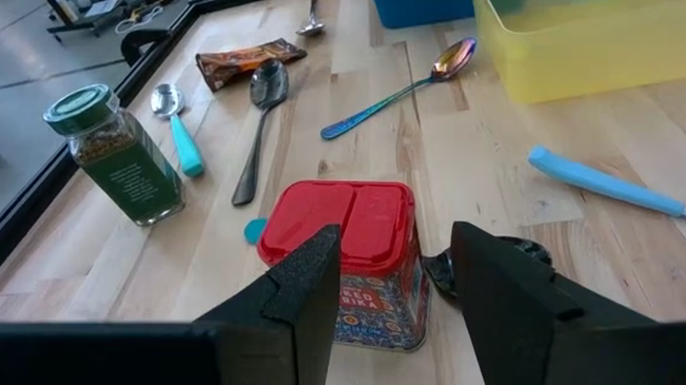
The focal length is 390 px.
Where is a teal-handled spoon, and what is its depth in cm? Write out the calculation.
Location: (452, 61)
Endpoints: (331, 139), (475, 46)
Span in the image = sqrt((475 - 331)^2 + (139 - 46)^2) = 171 px
Physical span ≈ 16.2 cm
Depth = focal length * physical span / span in the image = 390 * 16.2 / 171 = 36.9 cm
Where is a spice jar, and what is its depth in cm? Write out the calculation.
Location: (115, 152)
Endpoints: (70, 94), (164, 216)
Span in the image = sqrt((164 - 70)^2 + (216 - 94)^2) = 154 px
Physical span ≈ 11.1 cm
Depth = focal length * physical span / span in the image = 390 * 11.1 / 154 = 28.1 cm
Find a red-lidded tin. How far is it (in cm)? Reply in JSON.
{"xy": [385, 286], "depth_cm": 15.8}
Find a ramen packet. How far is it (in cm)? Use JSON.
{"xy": [220, 64], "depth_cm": 45.2}
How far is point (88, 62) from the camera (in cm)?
345.9
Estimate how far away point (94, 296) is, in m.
0.277
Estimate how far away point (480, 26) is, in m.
0.405
